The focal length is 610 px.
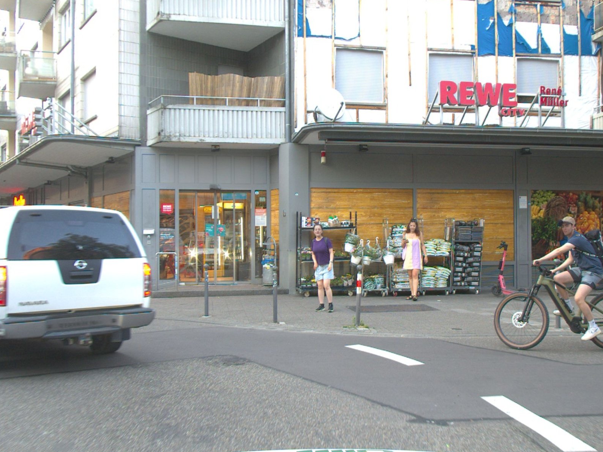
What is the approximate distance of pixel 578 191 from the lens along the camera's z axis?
1588cm

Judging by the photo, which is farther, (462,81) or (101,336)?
(462,81)

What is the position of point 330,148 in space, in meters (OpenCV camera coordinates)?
(0.72, -1.79, 14.89)

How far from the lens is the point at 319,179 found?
1483 cm

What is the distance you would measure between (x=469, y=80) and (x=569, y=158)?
3280mm

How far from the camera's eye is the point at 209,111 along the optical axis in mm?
14713

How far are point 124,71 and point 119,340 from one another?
947cm

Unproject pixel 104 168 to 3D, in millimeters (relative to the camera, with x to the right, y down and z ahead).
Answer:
(-5599, -1564, 17587)

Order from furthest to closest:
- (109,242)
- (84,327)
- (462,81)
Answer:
(462,81)
(109,242)
(84,327)

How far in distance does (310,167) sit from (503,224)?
5163 millimetres

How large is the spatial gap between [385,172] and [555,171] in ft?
15.1

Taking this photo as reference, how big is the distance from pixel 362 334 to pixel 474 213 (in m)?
7.39

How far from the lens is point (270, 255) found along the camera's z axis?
14938 millimetres

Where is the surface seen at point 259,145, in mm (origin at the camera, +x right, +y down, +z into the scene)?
(-1056, -1911, 15268)

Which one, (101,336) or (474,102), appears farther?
(474,102)

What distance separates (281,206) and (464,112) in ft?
17.0

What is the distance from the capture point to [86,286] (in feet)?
21.4

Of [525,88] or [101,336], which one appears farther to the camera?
[525,88]

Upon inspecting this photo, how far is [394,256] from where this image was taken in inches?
545

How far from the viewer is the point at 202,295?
46.8 ft

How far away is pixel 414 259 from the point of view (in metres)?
13.5

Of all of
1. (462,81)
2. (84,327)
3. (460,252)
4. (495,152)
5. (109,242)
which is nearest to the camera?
(84,327)

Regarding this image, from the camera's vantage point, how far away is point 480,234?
47.6 ft
